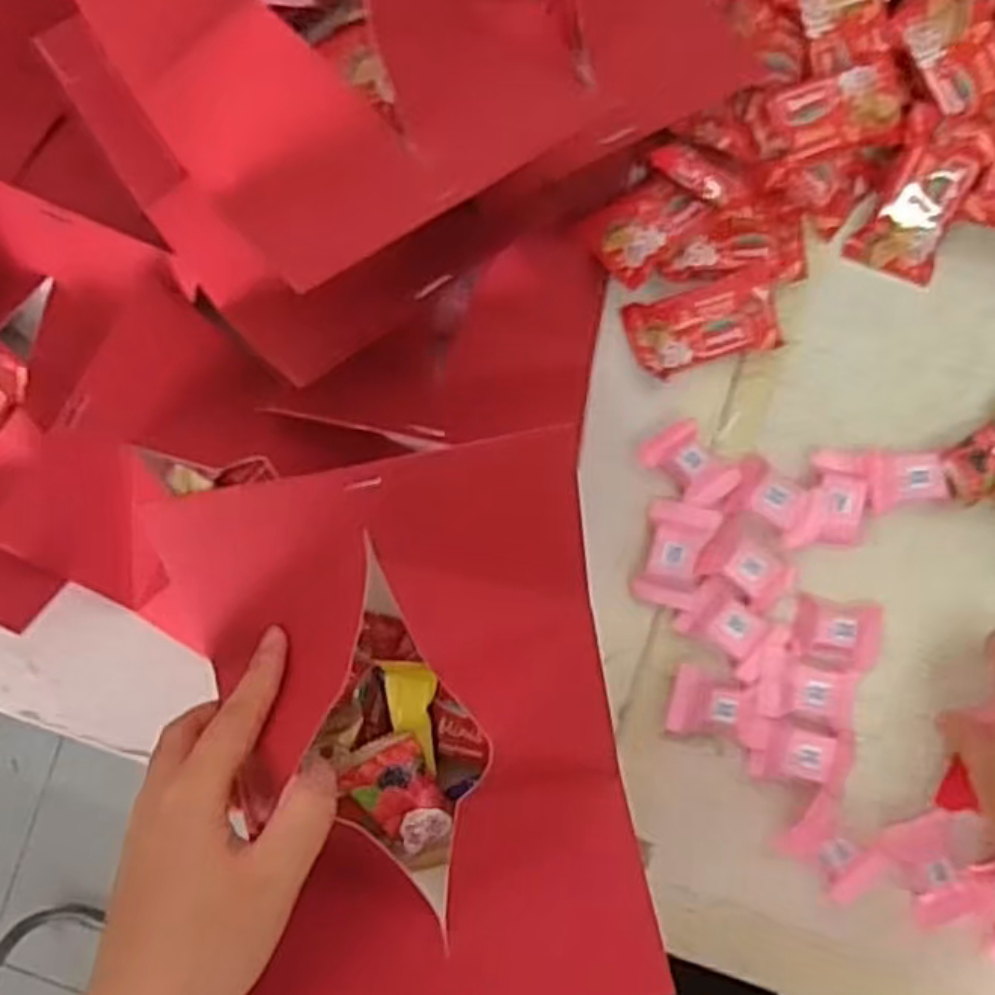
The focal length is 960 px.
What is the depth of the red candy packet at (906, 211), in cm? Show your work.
Opposite edges: (956, 136), (882, 274)
Physical span ≈ 8.3 cm
Span in pixels = √((956 - 882)² + (274 - 136)²) = 157 px
Distance from the camera = focal length × physical span / span in pixels = 960 × 8.3 / 157 = 50.8 cm
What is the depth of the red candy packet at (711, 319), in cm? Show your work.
Opposite edges: (629, 347), (777, 306)
Physical span ≈ 8.2 cm
Span in pixels = √((777 - 629)² + (347 - 306)²) = 154 px
Distance from the camera = focal length × physical span / span in pixels = 960 × 8.2 / 154 = 51.1 cm
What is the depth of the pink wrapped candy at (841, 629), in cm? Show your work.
Opposite edges: (792, 627), (879, 642)
Physical span ≈ 4.7 cm
Span in pixels = √((879 - 792)² + (642 - 627)²) = 88 px
Distance from the camera = focal length × physical span / span in pixels = 960 × 4.7 / 88 = 51.3 cm
